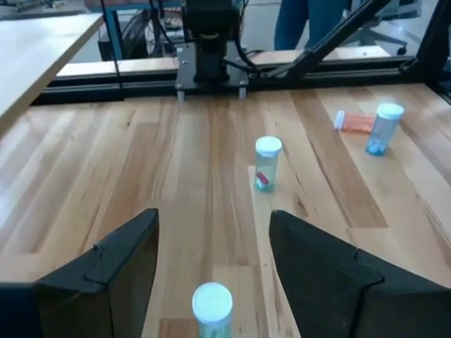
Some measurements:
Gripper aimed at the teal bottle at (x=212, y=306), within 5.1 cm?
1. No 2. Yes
1
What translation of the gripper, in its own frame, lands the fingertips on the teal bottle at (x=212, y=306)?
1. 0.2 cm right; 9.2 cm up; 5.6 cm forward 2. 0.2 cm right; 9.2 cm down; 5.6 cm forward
2
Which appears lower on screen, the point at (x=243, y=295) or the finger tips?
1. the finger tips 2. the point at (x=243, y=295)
2
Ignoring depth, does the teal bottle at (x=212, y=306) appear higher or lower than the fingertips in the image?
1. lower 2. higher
1
